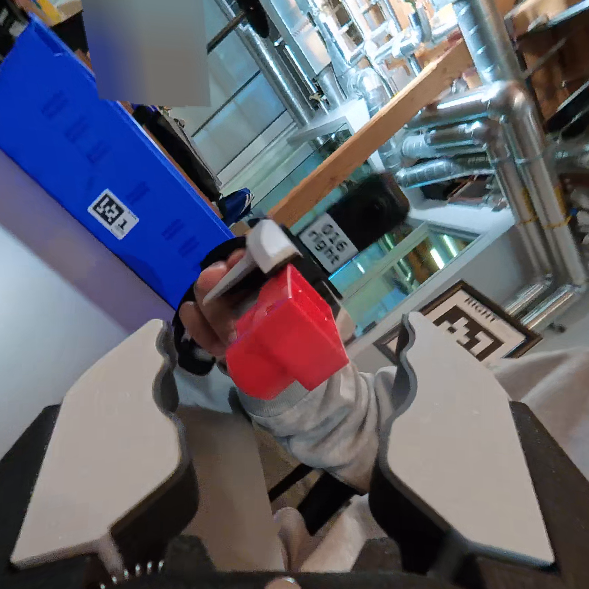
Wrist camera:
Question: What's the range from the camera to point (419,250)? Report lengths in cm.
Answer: That's 459.8 cm.

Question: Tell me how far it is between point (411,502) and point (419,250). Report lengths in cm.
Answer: Around 478.5 cm, point to point.

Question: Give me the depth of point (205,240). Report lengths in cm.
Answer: Looks like 41.2 cm.

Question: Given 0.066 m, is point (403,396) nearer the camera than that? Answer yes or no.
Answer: no

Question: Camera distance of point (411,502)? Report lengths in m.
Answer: It's about 0.062 m away.

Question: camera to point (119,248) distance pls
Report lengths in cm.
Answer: It's about 40.2 cm away.

